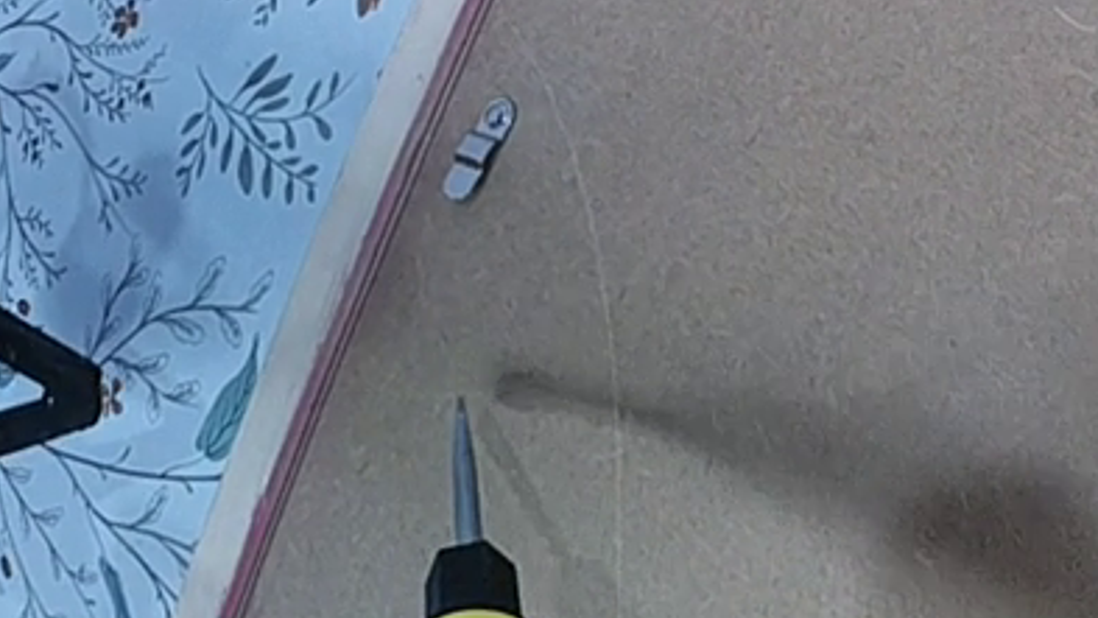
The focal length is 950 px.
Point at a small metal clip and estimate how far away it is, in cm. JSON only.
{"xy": [481, 144], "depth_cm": 19.4}
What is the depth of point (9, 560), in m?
0.289
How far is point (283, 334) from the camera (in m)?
0.207
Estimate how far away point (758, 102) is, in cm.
16.5
